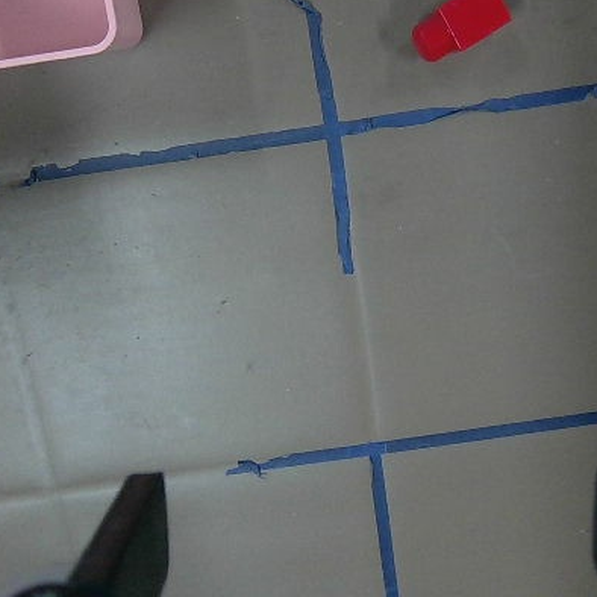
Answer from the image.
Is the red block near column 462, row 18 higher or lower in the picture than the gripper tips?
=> higher
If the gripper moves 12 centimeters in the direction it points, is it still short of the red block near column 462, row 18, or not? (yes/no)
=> yes
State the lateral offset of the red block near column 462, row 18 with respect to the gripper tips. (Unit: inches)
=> right by 2.9
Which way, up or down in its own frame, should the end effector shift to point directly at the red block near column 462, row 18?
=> up
